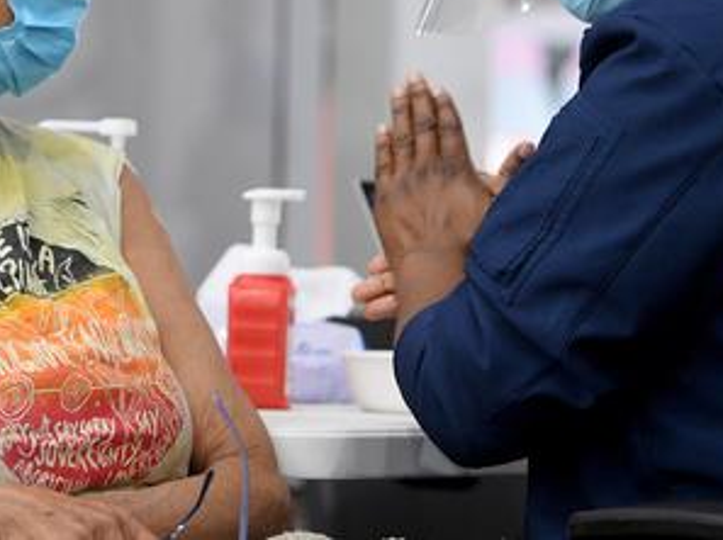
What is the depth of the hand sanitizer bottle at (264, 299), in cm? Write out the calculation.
Edge pixels: (269, 188), (255, 406)
Real span ~ 23.5 cm
Apparent span = sqrt((269 - 255)**2 + (406 - 188)**2) = 218 px
Focal length ~ 2210 px
Depth = focal length * real span / apparent span = 2210 * 23.5 / 218 = 238.2 cm
